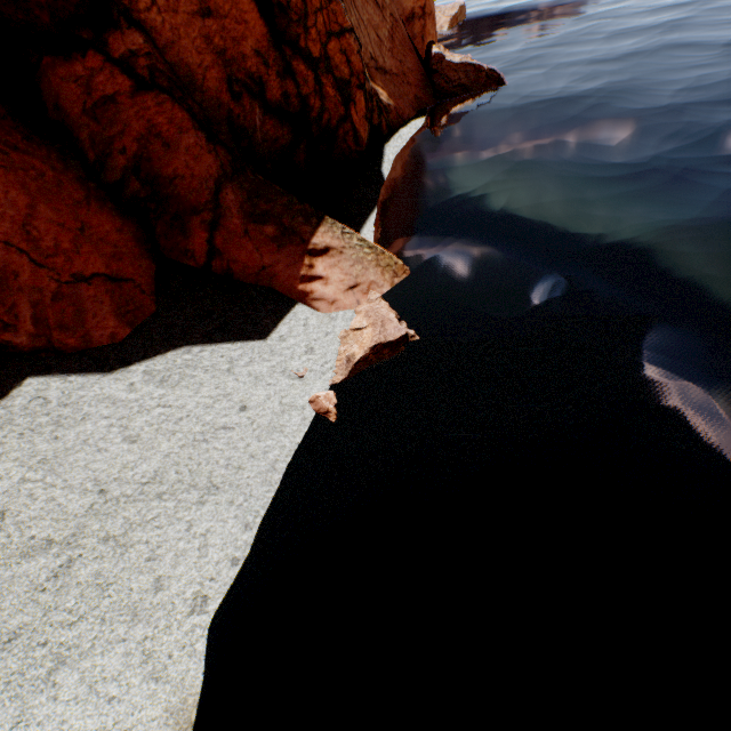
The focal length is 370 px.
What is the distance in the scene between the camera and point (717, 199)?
12.2 meters

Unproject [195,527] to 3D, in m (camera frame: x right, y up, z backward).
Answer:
(-3.28, -3.12, -7.06)

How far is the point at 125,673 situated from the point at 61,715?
82 centimetres

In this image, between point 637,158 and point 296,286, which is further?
point 637,158

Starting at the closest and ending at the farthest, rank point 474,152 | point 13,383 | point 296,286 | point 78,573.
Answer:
point 78,573 < point 13,383 < point 296,286 < point 474,152

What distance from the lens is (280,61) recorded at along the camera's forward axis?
14.5m

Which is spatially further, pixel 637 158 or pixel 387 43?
pixel 387 43

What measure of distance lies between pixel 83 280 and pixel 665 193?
1853 centimetres

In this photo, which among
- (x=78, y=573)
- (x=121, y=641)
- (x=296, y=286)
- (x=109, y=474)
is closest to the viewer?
(x=121, y=641)

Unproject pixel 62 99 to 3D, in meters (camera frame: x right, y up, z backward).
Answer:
(-8.59, 7.52, -10.35)

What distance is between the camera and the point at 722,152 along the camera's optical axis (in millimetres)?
14344

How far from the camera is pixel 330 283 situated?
37.2 feet

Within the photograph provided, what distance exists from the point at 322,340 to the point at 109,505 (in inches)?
236

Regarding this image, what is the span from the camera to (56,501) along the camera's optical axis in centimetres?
690

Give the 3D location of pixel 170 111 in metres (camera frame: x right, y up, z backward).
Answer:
(-5.76, 7.52, -10.81)

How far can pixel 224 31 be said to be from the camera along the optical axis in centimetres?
1284

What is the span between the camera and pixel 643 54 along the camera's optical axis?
25156 mm

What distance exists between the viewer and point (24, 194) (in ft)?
29.2

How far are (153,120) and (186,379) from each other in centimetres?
804

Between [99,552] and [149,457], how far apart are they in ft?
5.94

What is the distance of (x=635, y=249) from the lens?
11094mm

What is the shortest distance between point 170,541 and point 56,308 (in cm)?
612
